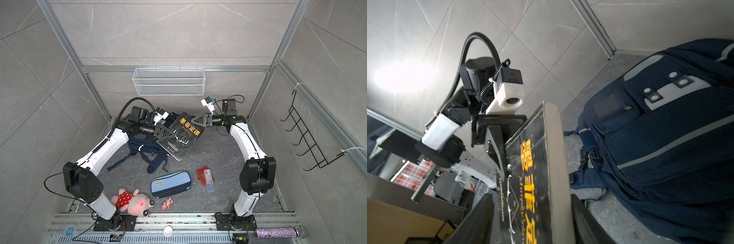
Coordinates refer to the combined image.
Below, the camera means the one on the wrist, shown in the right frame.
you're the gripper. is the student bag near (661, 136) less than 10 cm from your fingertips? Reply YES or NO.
NO
